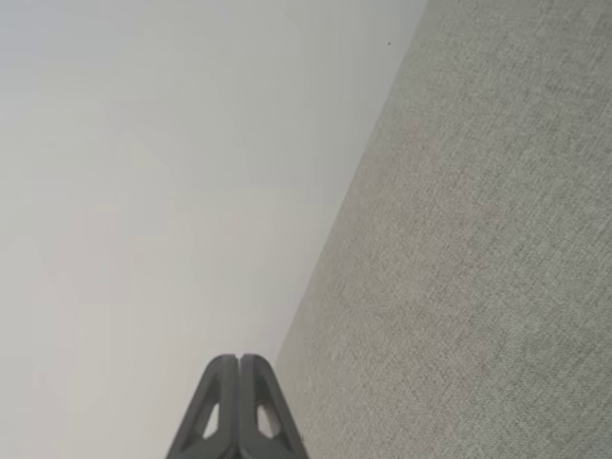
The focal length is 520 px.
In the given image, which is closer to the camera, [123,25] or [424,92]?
[424,92]

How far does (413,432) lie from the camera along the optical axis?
228 millimetres

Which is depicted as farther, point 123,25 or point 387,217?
point 123,25

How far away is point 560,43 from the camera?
214 mm

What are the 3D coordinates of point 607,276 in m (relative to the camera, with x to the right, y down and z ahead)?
(0.088, 0.014, 0.166)

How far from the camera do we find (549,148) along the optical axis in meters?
0.203

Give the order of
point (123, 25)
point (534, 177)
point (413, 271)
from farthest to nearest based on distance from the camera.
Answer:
point (123, 25) → point (413, 271) → point (534, 177)

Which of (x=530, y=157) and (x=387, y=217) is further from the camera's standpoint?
(x=387, y=217)

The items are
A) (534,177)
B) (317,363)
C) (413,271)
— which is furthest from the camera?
(317,363)

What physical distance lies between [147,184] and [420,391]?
36.4 cm

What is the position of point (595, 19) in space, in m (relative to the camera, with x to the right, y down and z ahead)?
(0.099, -0.072, 0.201)

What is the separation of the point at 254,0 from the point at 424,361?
14.55 inches

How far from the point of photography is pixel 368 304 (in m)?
0.298

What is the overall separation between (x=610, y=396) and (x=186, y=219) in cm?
43.3

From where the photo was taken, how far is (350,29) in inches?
20.07

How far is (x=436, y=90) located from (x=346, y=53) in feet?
0.782

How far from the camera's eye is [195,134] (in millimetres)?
504

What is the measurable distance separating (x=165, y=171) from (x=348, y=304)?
0.877 feet

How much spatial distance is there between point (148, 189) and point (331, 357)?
0.278 metres

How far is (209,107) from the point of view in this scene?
500 mm

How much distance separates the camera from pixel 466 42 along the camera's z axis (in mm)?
279

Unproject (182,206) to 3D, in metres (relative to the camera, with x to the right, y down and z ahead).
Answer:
(-0.125, -0.023, 0.525)

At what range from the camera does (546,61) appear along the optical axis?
0.218 m
